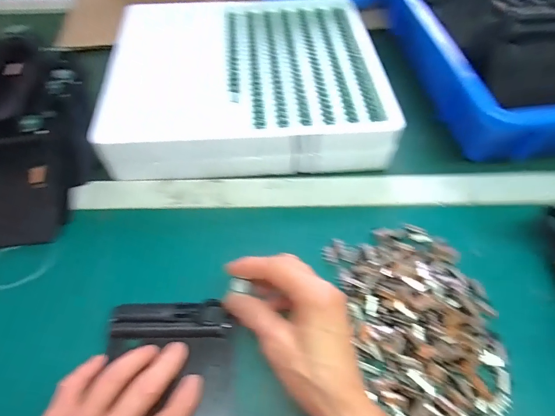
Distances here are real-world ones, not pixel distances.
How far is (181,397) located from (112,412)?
4.9 centimetres

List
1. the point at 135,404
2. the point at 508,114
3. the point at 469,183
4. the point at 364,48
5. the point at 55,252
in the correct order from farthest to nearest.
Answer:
the point at 364,48, the point at 469,183, the point at 508,114, the point at 55,252, the point at 135,404

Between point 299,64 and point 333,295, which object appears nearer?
point 333,295

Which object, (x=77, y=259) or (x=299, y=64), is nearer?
(x=77, y=259)

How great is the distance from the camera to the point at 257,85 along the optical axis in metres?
0.423

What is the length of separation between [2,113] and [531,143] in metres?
0.545

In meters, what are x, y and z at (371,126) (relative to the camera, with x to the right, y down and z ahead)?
(0.098, -0.086, 0.381)

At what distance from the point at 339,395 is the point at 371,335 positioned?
85mm

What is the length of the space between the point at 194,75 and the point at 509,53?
1.111 feet

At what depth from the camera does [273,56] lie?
0.462 m

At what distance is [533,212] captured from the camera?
0.352m

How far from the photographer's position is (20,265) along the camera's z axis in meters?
0.321

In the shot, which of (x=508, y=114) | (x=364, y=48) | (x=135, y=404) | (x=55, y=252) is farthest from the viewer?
(x=364, y=48)

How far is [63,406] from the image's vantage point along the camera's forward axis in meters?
0.223

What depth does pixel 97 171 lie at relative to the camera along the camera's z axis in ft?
1.261

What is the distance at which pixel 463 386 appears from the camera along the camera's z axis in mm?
272

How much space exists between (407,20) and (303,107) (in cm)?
23.7

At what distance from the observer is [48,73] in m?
0.394

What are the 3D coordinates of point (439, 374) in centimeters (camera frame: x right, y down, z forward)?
(12.1, 12.5, 26.9)

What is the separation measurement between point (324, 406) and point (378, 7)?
2.116 feet

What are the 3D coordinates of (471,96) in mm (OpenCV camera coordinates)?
(204, -117, 391)

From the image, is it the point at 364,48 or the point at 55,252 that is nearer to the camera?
the point at 55,252

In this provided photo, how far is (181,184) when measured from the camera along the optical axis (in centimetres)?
39.1
